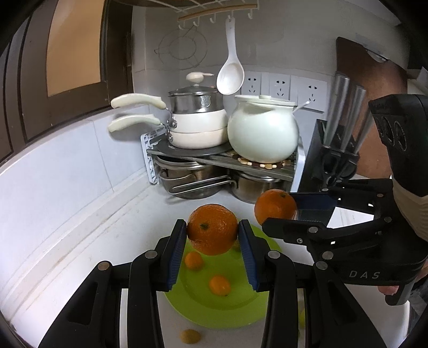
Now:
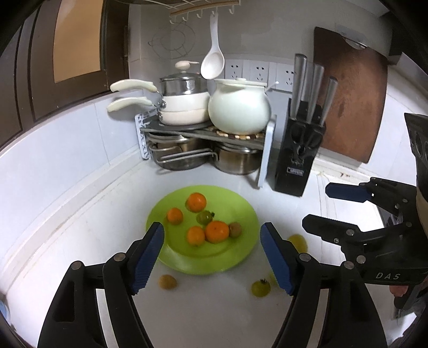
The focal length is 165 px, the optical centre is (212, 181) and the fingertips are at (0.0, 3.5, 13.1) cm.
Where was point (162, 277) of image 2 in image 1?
[184, 332]
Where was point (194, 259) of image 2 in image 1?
[219, 311]
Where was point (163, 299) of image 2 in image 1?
out of view
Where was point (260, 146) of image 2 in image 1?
[288, 177]
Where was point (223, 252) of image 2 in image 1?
[250, 301]
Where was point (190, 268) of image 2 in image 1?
[215, 321]
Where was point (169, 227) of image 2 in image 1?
[187, 273]
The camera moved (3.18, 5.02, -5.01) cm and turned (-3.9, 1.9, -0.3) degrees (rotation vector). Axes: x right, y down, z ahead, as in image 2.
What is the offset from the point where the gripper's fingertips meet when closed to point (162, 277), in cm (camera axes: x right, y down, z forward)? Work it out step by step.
In image 1: (184, 332)
Lens distortion: too large to triangulate
Depth by eye ≈ 21.3 cm
Right of the camera ≈ -7.6 cm
Down from the camera ≈ 14.6 cm
From the fingertips = (right, down, depth) − fingertips = (-7.6, 14.6, 21.3) − (0.0, 3.5, 13.1) = (-7.6, 11.1, 8.2) cm
If I closed now, would that point be between the fingertips? no
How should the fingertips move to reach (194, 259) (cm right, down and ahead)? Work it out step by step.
In image 1: (219, 311)
Lens distortion: too large to triangulate
Depth by eye ≈ 25.2 cm
Right of the camera ≈ -2.9 cm
Down from the camera ≈ 13.0 cm
From the fingertips = (right, down, depth) − fingertips = (-2.9, 13.0, 25.2) − (0.0, 3.5, 13.1) = (-2.9, 9.5, 12.1) cm
If I closed now, would that point be between the fingertips? no
